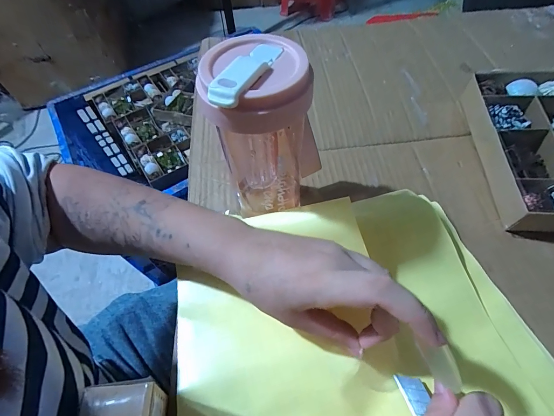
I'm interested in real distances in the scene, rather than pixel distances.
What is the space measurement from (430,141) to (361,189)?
0.123 meters

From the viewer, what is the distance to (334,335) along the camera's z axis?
0.231 meters

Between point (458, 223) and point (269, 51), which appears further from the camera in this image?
point (458, 223)

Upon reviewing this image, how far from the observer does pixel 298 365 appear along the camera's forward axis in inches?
10.17

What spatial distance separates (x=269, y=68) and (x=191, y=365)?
9.87 inches

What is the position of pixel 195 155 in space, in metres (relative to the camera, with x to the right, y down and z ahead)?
(-0.107, -0.069, 0.407)

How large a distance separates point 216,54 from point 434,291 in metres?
0.275

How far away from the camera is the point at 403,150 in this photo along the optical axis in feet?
1.298

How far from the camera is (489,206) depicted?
341 mm

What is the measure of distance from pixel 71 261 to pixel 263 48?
1200mm

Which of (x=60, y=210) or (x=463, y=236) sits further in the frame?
(x=463, y=236)

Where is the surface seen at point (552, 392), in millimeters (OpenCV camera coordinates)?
(218, 146, 244)

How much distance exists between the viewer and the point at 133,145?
2.963 feet

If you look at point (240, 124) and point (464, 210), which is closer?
point (240, 124)

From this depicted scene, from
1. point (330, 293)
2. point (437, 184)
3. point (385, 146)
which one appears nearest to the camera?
point (330, 293)

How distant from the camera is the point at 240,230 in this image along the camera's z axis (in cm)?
26.1

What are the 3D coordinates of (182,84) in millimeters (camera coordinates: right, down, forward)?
(-297, -389, 972)

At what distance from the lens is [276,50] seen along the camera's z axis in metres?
0.224

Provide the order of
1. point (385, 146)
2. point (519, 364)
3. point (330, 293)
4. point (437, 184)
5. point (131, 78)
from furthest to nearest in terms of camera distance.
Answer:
point (131, 78)
point (385, 146)
point (437, 184)
point (519, 364)
point (330, 293)

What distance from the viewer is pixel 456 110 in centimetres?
41.3

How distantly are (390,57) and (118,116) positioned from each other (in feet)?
2.869

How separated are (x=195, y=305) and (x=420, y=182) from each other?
28.4cm

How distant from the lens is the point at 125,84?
106.9 cm
